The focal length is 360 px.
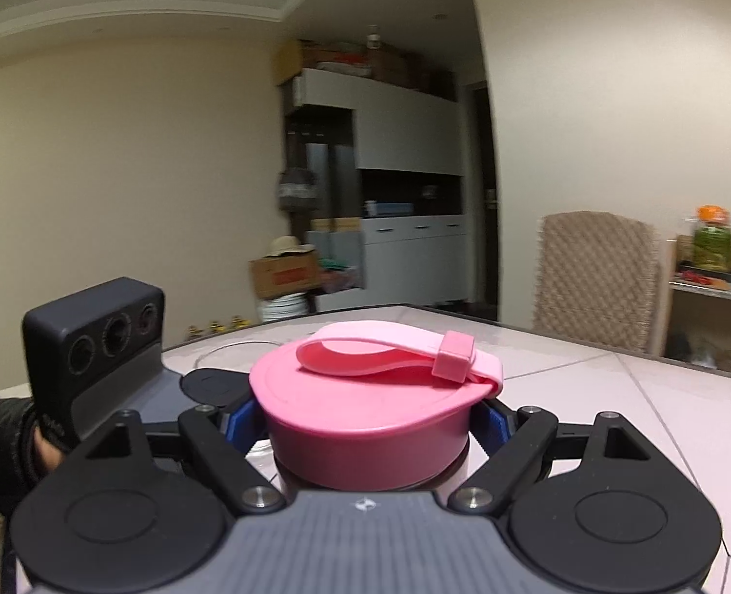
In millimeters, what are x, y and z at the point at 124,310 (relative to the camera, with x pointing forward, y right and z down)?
(145, -115, 6)

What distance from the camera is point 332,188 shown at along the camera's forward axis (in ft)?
8.215

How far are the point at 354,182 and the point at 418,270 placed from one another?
82.3 cm

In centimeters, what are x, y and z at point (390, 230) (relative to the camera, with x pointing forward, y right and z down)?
(250.9, 17.3, -46.4)

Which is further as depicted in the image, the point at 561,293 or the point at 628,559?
the point at 561,293

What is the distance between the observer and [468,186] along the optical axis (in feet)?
9.714

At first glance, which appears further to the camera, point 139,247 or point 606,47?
point 139,247

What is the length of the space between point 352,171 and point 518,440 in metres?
2.439

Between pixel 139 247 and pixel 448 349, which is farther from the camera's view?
pixel 139 247

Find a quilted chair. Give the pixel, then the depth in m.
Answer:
[595, 280], 0.944 m

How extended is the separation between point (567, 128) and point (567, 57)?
28.5 centimetres

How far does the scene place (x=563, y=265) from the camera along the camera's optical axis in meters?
1.025

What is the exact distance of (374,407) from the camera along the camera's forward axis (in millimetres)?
106

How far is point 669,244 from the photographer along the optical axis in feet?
2.039

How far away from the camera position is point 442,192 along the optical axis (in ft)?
9.906

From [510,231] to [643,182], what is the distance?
22.72 inches

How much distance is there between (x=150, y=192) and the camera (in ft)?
5.929

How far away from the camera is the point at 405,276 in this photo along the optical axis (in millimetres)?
2644
